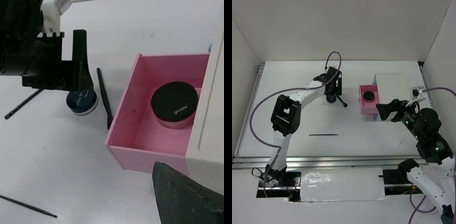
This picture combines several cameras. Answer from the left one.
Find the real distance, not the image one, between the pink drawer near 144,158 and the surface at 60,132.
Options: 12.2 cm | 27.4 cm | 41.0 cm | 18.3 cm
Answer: 27.4 cm
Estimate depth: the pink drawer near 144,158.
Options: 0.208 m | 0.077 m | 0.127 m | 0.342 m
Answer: 0.342 m
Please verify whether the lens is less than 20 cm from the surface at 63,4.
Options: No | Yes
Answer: No
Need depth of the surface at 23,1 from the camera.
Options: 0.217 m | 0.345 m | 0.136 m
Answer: 0.345 m
